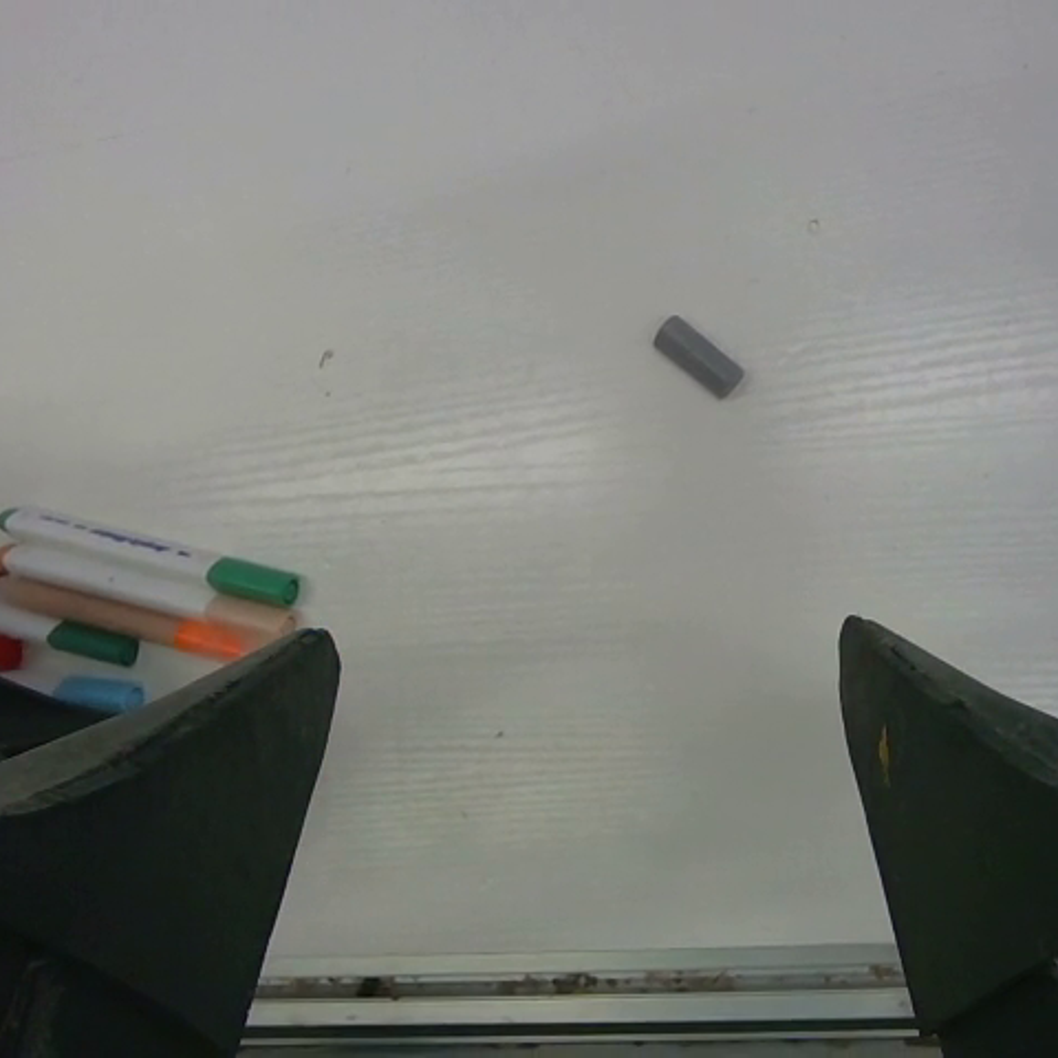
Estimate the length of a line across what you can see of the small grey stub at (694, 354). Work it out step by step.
Real span ≈ 3.2 cm
Opposite edges: (659, 326), (735, 386)
Apparent span = √((735 - 659)² + (386 - 326)²) = 97 px
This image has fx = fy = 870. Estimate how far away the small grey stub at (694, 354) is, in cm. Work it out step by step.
Depth = focal length × real span / apparent span = 870 × 3.2 / 97 = 28.7 cm
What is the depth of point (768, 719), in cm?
29.1
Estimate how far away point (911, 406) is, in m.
0.28
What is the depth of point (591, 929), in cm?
30.1
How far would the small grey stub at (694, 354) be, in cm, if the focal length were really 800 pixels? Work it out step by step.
Depth = focal length × real span / apparent span = 800 × 3.2 / 97 = 26.4 cm
